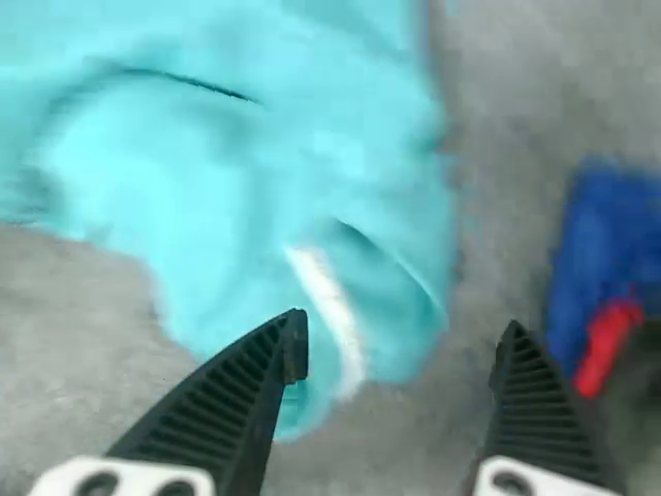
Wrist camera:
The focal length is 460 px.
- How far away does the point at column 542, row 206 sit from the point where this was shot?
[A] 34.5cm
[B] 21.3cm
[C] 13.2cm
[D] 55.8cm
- B
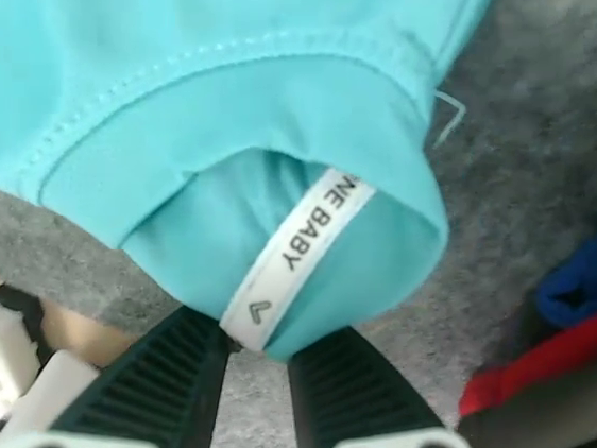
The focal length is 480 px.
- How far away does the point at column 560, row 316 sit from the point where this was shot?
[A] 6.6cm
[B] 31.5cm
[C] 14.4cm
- C
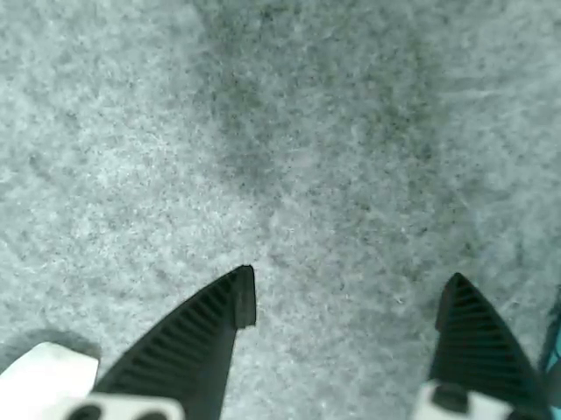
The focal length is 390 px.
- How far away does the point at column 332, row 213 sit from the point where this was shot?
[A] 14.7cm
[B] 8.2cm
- A
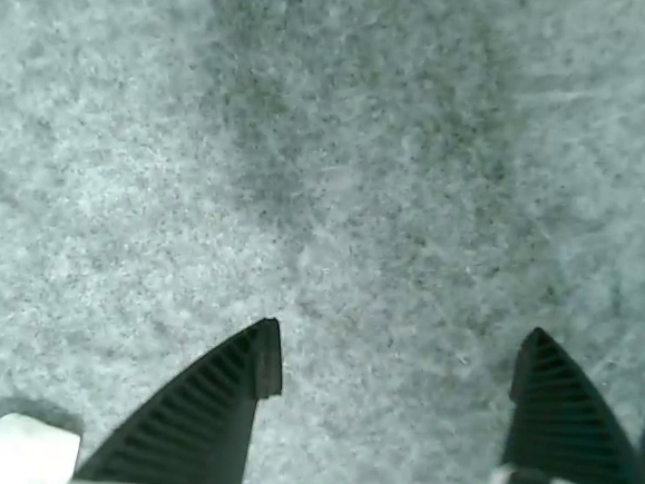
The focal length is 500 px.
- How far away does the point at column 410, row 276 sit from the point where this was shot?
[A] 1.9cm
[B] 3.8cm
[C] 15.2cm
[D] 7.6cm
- C
